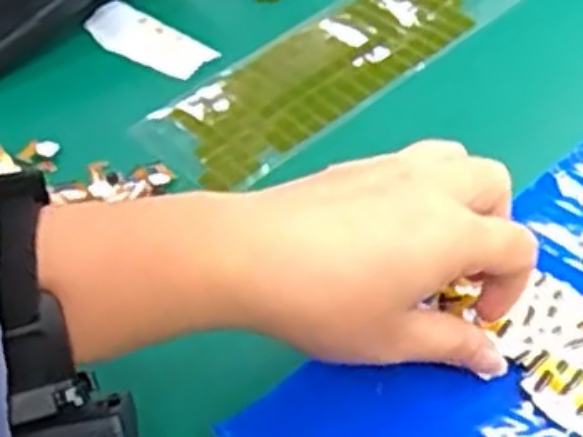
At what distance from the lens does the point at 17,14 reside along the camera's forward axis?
52.5 cm

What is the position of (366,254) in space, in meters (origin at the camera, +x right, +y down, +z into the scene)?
(0.024, 0.011, 0.319)

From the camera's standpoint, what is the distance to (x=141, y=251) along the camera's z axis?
300 mm

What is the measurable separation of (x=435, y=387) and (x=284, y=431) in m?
0.059

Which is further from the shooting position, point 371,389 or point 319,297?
point 371,389

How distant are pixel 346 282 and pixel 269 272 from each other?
2.5 centimetres

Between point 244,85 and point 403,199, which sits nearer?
point 403,199

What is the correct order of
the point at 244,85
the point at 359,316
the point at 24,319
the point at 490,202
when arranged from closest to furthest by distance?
the point at 24,319 < the point at 359,316 < the point at 490,202 < the point at 244,85

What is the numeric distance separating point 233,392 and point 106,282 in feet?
0.320

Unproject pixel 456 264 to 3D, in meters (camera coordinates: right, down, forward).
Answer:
(0.054, 0.015, 0.330)

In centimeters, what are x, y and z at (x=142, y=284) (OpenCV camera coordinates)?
(-4.4, 2.0, 30.0)

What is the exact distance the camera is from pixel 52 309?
298 mm

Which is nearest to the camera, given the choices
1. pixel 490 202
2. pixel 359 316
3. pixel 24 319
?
pixel 24 319

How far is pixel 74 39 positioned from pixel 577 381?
12.67 inches

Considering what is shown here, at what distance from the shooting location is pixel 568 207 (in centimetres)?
43.0

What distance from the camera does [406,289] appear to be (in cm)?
32.6

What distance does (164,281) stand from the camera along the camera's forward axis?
30.1 centimetres

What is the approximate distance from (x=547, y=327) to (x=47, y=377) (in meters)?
0.188

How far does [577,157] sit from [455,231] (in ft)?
0.476

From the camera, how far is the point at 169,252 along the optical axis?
301 mm

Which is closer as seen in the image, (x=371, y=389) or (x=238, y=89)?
(x=371, y=389)

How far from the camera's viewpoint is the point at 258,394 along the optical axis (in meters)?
0.378

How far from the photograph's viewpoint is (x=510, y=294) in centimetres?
37.4
